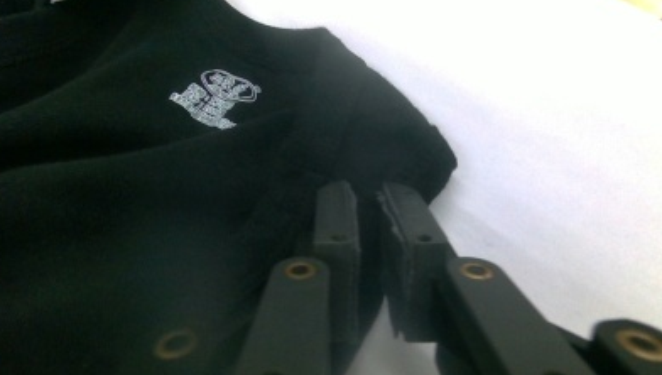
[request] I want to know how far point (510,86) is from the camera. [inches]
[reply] 5.6 in.
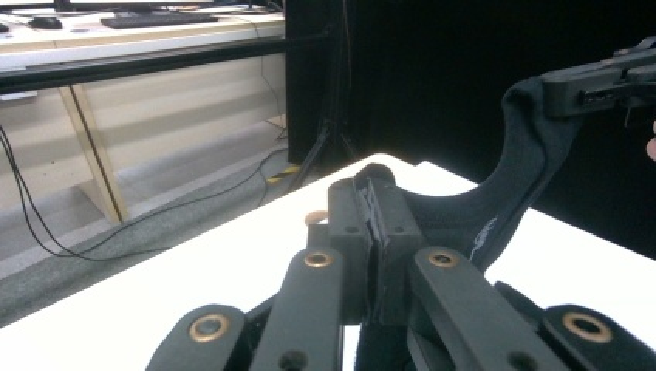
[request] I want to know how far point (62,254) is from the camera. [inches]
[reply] 49.5 in.
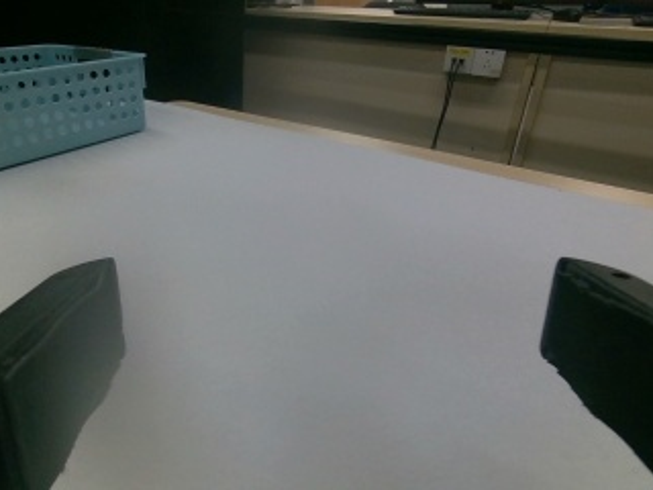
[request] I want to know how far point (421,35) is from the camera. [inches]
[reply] 45.7 in.
